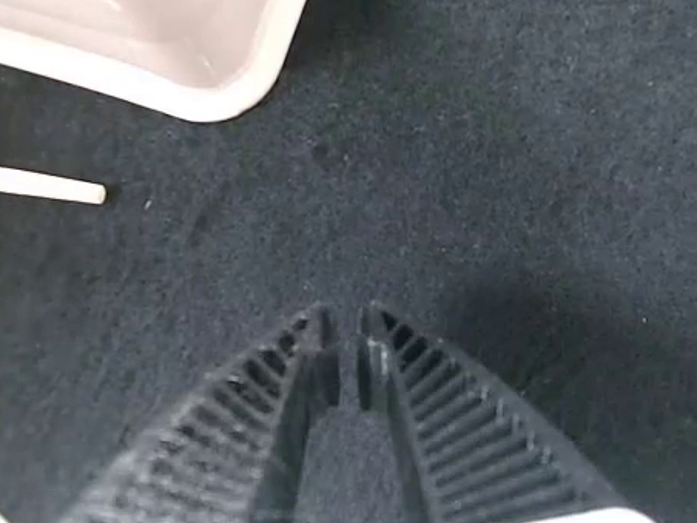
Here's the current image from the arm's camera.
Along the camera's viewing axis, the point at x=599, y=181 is 15.8 centimetres out.
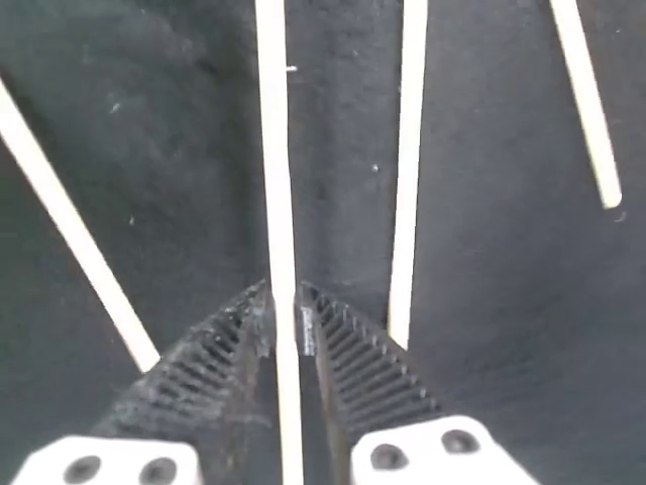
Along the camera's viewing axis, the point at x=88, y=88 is 12.7 centimetres out.
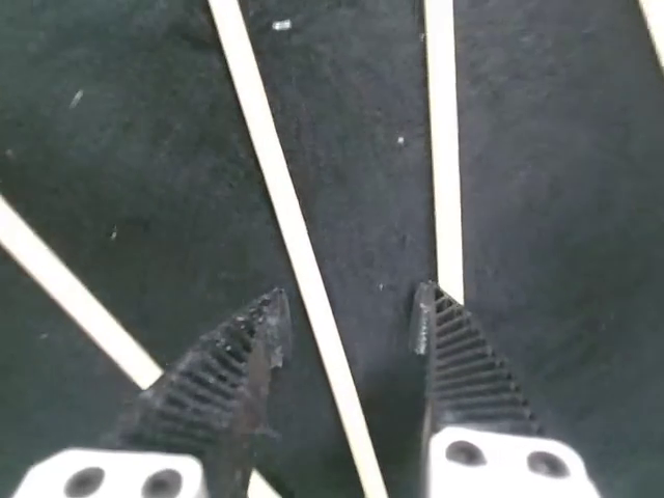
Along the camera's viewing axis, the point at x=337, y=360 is 12.9 centimetres out.
